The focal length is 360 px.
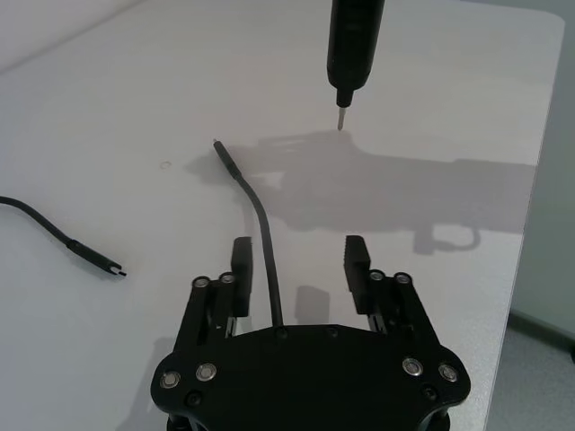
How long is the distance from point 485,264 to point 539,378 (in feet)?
3.25

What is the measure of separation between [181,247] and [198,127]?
0.13 m

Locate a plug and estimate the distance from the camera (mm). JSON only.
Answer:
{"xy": [218, 145], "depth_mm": 278}

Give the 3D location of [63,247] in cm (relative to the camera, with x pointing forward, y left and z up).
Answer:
(22.2, 14.2, -1.9)

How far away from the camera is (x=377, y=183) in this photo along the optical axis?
247mm

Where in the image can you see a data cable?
[269, 256]

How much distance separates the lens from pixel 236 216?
233 mm

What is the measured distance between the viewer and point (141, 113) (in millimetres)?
320

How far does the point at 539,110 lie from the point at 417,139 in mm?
115

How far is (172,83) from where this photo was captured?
1.165 ft

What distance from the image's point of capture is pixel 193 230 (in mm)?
227

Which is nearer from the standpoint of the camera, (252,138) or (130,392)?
(130,392)

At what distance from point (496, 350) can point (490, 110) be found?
213mm

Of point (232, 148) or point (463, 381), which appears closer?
point (463, 381)

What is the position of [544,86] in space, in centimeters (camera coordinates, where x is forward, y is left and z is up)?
(31.6, -23.2, 11.8)

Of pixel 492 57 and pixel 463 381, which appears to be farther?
pixel 492 57

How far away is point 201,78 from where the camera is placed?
35.8 cm

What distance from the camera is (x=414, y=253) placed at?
0.21m

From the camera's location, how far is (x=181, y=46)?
412 millimetres
